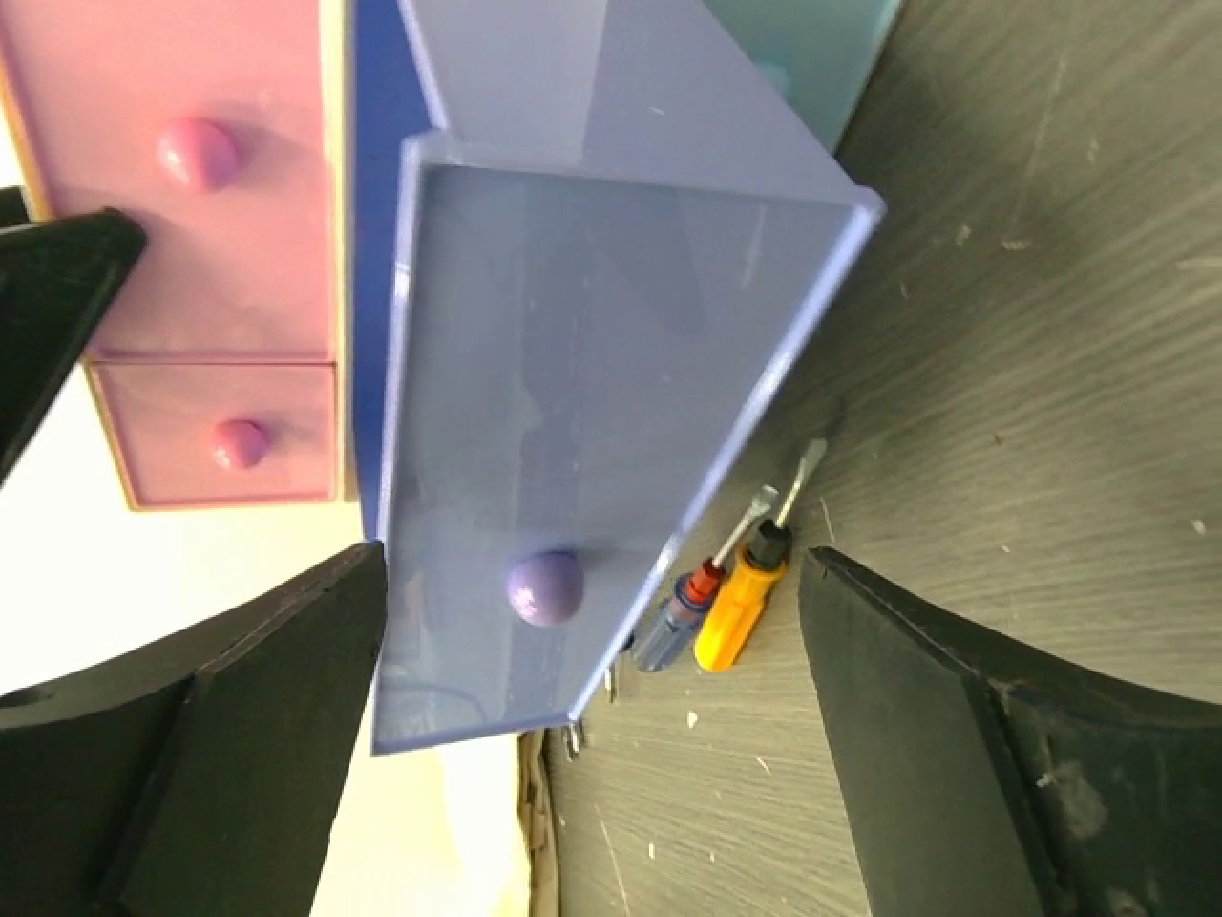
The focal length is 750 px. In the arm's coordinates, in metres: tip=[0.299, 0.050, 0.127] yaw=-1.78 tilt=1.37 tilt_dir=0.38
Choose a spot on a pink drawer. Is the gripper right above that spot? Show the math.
Pink drawer: at (201, 434)
Going straight down, the gripper lands at: (1024, 548)
Offset right in the image ≈ -0.178 m
Offset up in the image ≈ 0.041 m
Image right, in the arm's axes = (cos(yaw), sin(yaw)) = (cos(-1.78), sin(-1.78)) = (-0.208, -0.978)
Image up, in the arm's axes = (-sin(yaw), cos(yaw)) = (0.978, -0.208)
Move = offset right * image right + offset up * image up = -0.178 * (-0.208, -0.978) + 0.041 * (0.978, -0.208) = (0.077, 0.166) m
Target = tip + move = (0.299, 0.050) + (0.077, 0.166) = (0.376, 0.216) m
Length of the move = sqrt(0.077^2 + 0.166^2) = 0.183 m
Lined up (within 0.02 m)? 0.183 >= 0.02, so no
